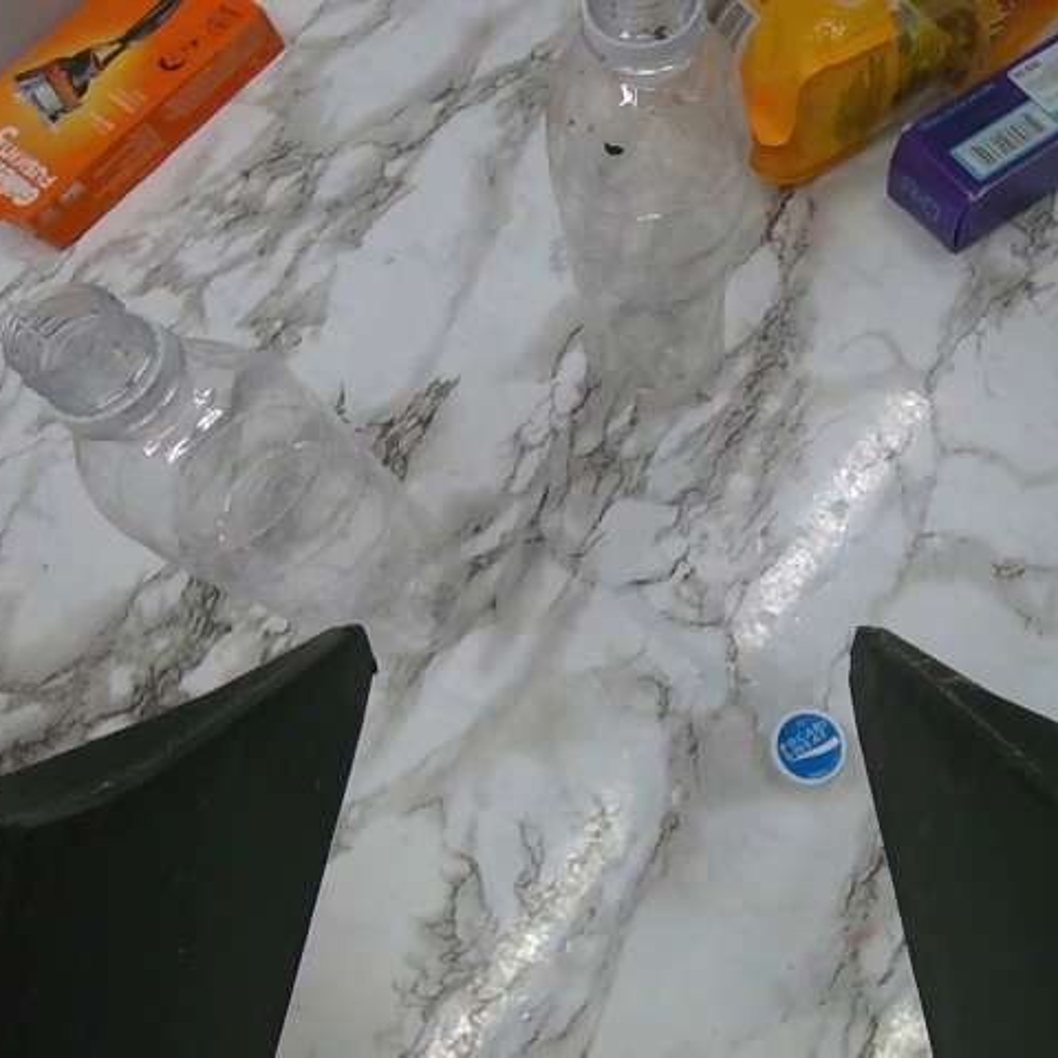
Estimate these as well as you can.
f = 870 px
the blue cap how wide
[centimeters]
=> 2.7
What's the depth of the blue cap in this frame, in centimeters?
=> 32.6
need distance the bottle at pixel (649,131) to the yellow snack bag at pixel (836,71)
[centimeters]
=> 17.8
